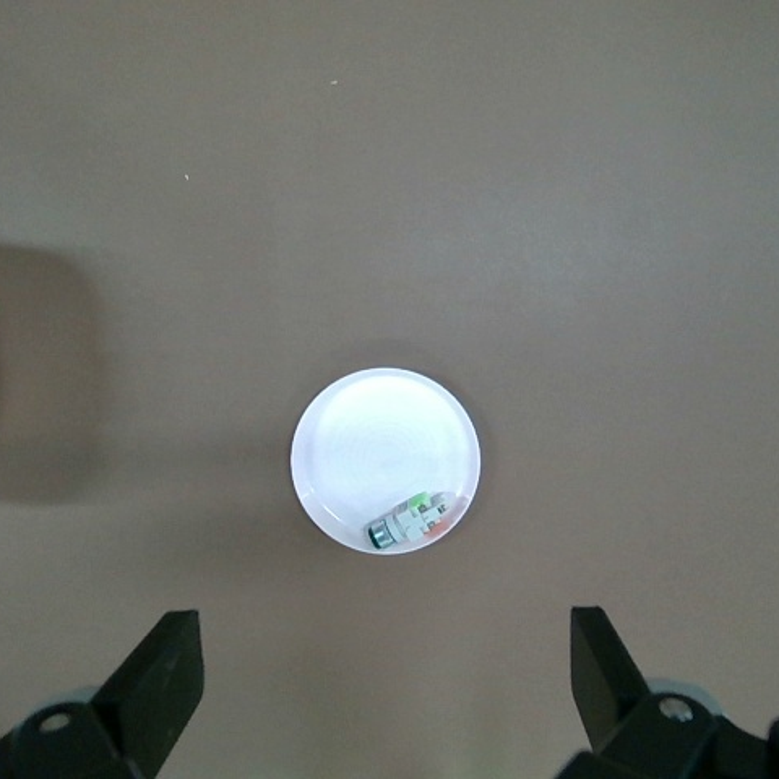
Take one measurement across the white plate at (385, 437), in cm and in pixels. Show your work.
Physical span ≈ 18.4 cm
Edge pixels: (291, 461), (479, 461)
Span in pixels = 479 - 291 = 188 px
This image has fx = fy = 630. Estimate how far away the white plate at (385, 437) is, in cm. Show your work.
Depth = focal length × physical span / span in pixels = 630 × 18.4 / 188 = 61.7 cm
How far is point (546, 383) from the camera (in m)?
0.620
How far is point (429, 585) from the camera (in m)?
0.639
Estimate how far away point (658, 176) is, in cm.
60.2
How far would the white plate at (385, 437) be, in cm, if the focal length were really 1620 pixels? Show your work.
Depth = focal length × physical span / span in pixels = 1620 × 18.4 / 188 = 158.6 cm
